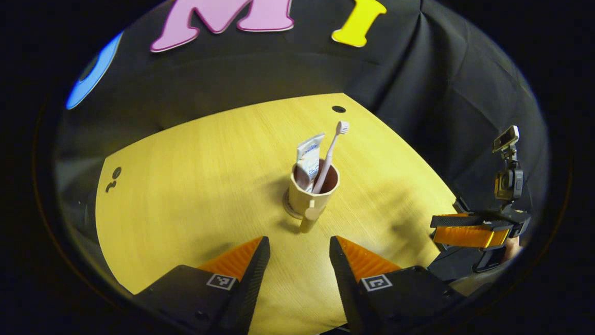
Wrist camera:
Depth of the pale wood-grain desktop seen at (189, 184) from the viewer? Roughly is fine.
32 centimetres
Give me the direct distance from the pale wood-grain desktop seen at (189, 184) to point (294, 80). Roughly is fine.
47 centimetres
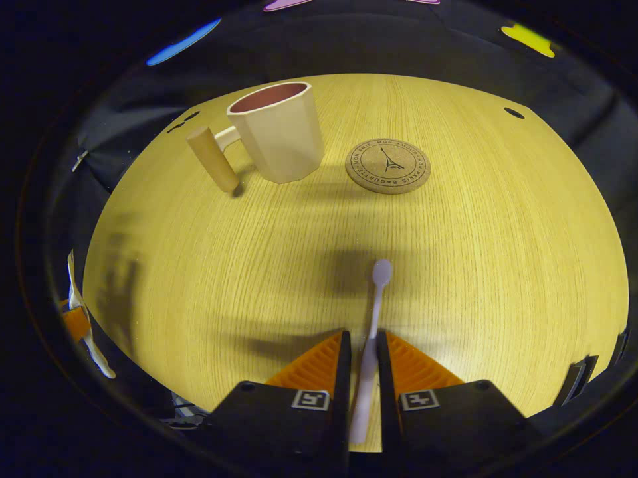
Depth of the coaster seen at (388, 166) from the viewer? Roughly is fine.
22 centimetres
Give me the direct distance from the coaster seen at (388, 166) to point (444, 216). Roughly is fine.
9 centimetres
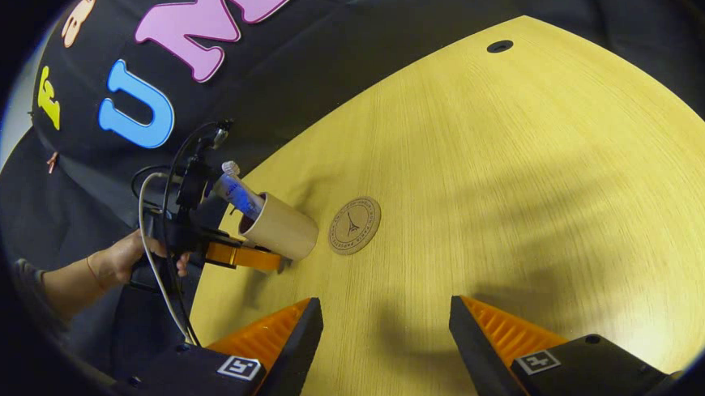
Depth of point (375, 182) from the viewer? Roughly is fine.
37 centimetres
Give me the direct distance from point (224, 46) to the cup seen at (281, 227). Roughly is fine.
49 centimetres
